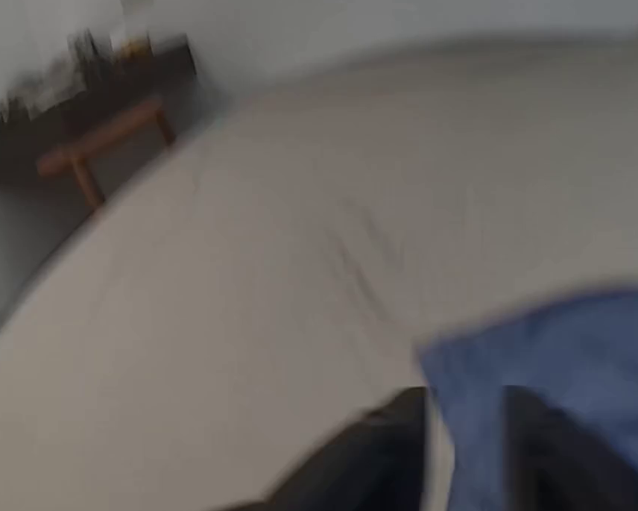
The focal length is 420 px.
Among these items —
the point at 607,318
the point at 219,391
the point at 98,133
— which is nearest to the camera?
the point at 607,318

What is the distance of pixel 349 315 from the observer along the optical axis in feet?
1.330

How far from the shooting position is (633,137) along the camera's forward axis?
18.67 inches

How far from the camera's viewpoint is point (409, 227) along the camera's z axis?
48.3 centimetres

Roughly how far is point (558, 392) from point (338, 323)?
20.8 cm

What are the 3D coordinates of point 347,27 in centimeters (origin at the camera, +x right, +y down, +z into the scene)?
(5.3, -71.4, 122.6)

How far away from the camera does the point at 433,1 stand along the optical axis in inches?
42.56

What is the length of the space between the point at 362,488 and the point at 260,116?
3.572 ft

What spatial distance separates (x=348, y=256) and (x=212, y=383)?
200 millimetres

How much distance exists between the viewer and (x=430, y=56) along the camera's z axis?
1096mm

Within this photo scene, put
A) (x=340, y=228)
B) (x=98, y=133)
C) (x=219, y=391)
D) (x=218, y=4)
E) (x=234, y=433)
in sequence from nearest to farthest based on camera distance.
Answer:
(x=234, y=433) → (x=219, y=391) → (x=340, y=228) → (x=98, y=133) → (x=218, y=4)

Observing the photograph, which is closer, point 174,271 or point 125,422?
point 125,422

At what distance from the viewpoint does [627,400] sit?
0.747ft

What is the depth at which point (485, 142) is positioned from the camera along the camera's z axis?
1.951 feet

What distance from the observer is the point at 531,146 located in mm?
544

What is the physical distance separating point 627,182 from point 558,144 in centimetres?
14.3

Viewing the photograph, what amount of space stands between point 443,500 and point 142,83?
142.2 cm

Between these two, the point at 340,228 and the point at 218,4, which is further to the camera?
the point at 218,4

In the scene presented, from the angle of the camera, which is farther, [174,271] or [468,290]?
[174,271]

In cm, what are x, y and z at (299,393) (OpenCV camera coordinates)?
(-2.1, 11.5, 35.3)

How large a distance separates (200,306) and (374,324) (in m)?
0.224

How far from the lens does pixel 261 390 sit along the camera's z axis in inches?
14.52

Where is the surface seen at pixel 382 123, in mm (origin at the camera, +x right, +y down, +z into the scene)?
(114, -250, 774)
